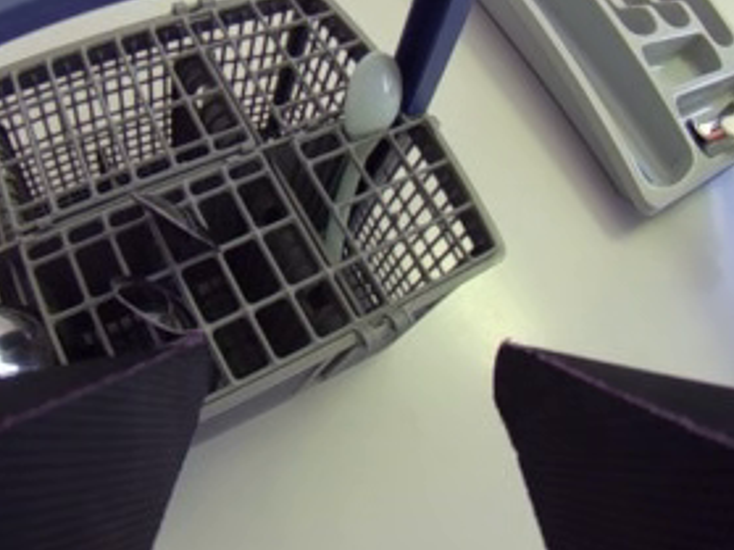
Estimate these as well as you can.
* **white spoon (x, y):** (374, 90)
* **camera range to point (422, 348):** 321 mm
